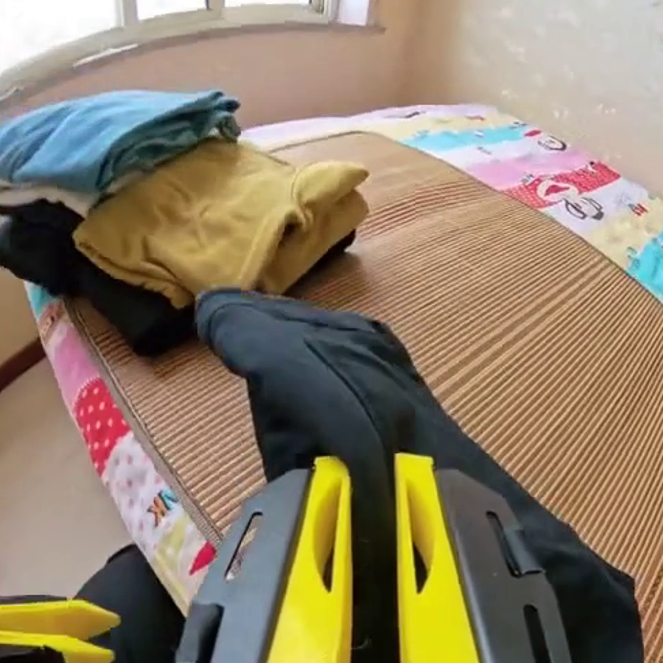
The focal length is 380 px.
| the surface at (362, 135) distance from viewpoint | 1.07 m |
| the surface at (501, 399) distance from viewpoint | 0.42 m |
| the surface at (550, 353) distance from viewpoint | 0.49 m |
